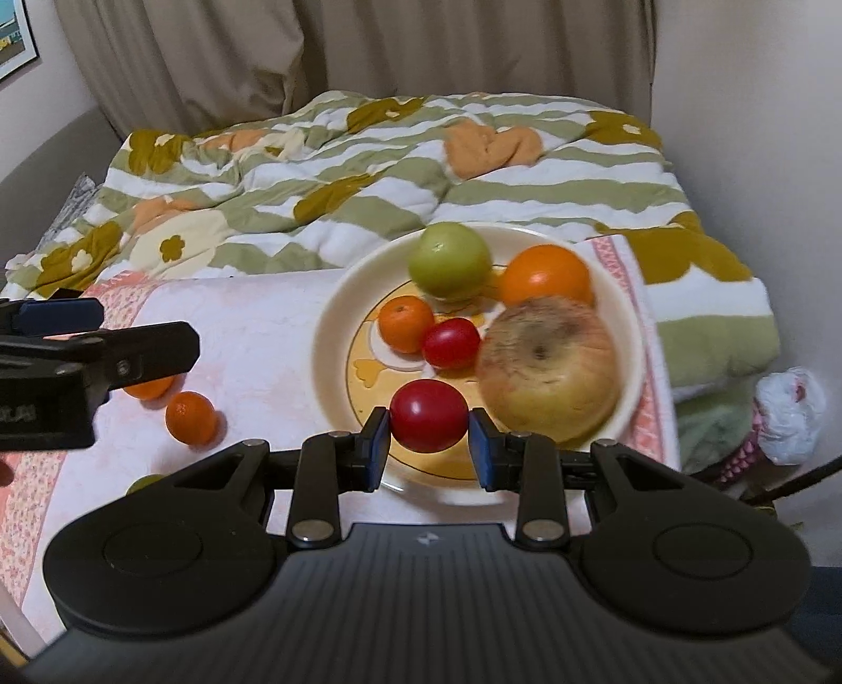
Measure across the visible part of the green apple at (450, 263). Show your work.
Actual size ≈ 5.6 cm
Endpoints: (415, 244), (489, 285)
Apparent size = sqrt((489 - 415)^2 + (285 - 244)^2) = 85 px
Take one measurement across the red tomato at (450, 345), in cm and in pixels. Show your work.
Actual size ≈ 3.2 cm
Endpoints: (444, 371), (457, 318)
Apparent size = sqrt((457 - 444)^2 + (371 - 318)^2) = 55 px
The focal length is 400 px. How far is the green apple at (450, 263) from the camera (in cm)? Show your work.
Distance = focal length * actual size / apparent size = 400 * 5.6 / 85 = 26.4 cm
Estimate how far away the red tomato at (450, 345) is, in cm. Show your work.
Distance = focal length * actual size / apparent size = 400 * 3.2 / 55 = 23.3 cm
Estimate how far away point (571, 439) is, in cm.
17.9
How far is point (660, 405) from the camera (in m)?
0.196
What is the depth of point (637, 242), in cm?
43.4
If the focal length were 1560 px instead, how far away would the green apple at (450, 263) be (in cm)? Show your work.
Distance = focal length * actual size / apparent size = 1560 * 5.6 / 85 = 102.8 cm
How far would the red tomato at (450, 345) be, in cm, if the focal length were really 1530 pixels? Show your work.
Distance = focal length * actual size / apparent size = 1530 * 3.2 / 55 = 89.0 cm
